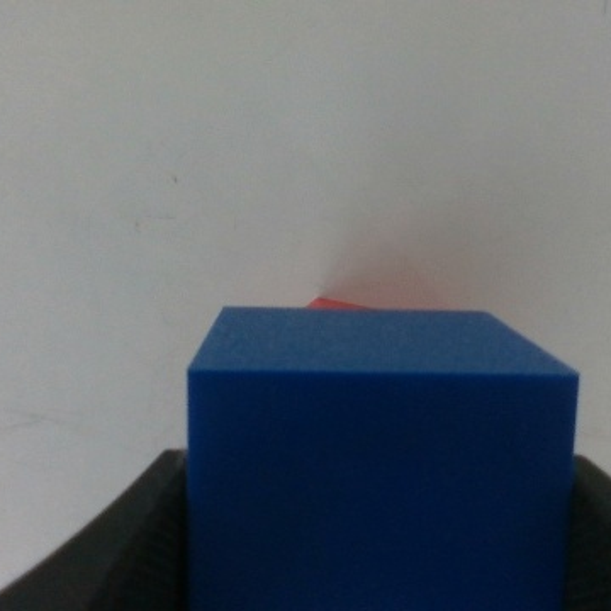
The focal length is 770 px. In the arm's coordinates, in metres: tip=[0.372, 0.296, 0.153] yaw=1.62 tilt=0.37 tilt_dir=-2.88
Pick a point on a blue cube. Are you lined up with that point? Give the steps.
Blue cube: pixel (381, 474)
Going straight down, the gripper lands at: (362, 516)
Offset right in the image ≈ 0.003 m
Offset up in the image ≈ 0.009 m
Image right, in the arm's axes = (cos(yaw), sin(yaw)) = (cos(1.62), sin(1.62)) = (-0.049, 0.999)
Image up, in the arm's axes = (-sin(yaw), cos(yaw)) = (-0.999, -0.049)
Move = offset right × image right + offset up × image up = 0.003 × (-0.049, 0.999) + 0.009 × (-0.999, -0.049) = (-0.009, 0.003) m
Goal = tip + move = (0.372, 0.296) + (-0.009, 0.003) = (0.363, 0.299) m
Length of the move = √((-0.009)² + 0.003²) = 0.009 m
Lined up (within 0.02 m)? 0.009 < 0.02, so yes
